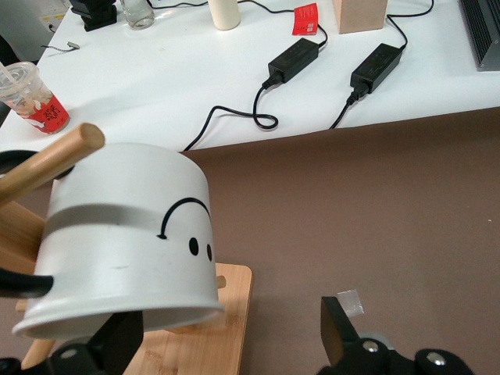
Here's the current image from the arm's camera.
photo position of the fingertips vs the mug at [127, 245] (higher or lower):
lower
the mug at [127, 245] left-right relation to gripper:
left
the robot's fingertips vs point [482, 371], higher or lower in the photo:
higher
